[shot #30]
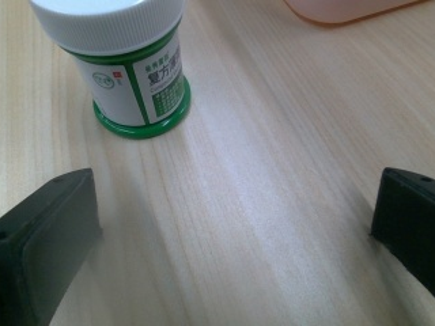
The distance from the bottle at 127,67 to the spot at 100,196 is 0.047 meters.
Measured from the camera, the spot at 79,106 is 0.120 meters away.
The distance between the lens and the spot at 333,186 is 0.107 meters.
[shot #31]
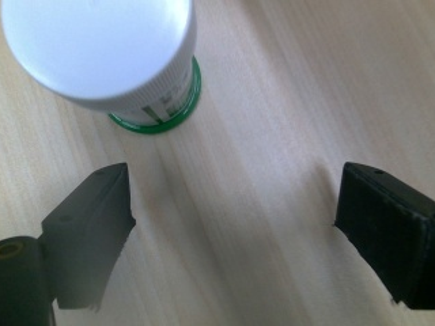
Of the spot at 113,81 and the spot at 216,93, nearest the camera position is the spot at 113,81.
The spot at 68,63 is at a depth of 0.060 meters.
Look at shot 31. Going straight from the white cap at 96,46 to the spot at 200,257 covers 0.082 meters.
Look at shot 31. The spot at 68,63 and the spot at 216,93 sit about 0.063 meters from each other.
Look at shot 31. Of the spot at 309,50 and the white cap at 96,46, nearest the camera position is the white cap at 96,46.
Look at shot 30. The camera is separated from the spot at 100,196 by 0.104 meters.
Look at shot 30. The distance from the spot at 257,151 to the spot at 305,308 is 0.055 meters.
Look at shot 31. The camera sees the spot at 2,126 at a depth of 0.113 meters.
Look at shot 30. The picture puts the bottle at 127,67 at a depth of 0.083 meters.
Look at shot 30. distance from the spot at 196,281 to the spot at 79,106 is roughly 0.083 meters
